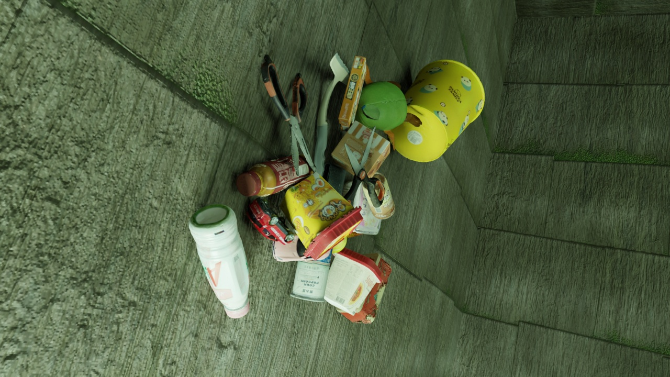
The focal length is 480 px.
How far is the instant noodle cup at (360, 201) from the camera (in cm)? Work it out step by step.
Edge pixels: (351, 181), (365, 234)
True span across the view ≈ 13.7 cm
Apparent span = √((365 − 351)² + (234 − 181)²) = 55 px
Distance = focal length × true span ÷ apparent span = 480 × 13.7 ÷ 55 = 119.6 cm
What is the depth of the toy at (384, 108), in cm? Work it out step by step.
Edge pixels: (361, 89), (421, 125)
True span across the view ≈ 17.3 cm
Apparent span = √((421 − 361)² + (125 − 89)²) = 70 px
Distance = focal length × true span ÷ apparent span = 480 × 17.3 ÷ 70 = 118.6 cm
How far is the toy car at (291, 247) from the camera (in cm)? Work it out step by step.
Edge pixels: (272, 252), (330, 251)
True span across the view ≈ 11.2 cm
Apparent span = √((330 − 272)² + (252 − 251)²) = 58 px
Distance = focal length × true span ÷ apparent span = 480 × 11.2 ÷ 58 = 92.7 cm
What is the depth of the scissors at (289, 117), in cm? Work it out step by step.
Edge pixels: (263, 61), (303, 174)
True span across the view ≈ 21.6 cm
Apparent span = √((303 − 263)² + (174 − 61)²) = 120 px
Distance = focal length × true span ÷ apparent span = 480 × 21.6 ÷ 120 = 86.4 cm
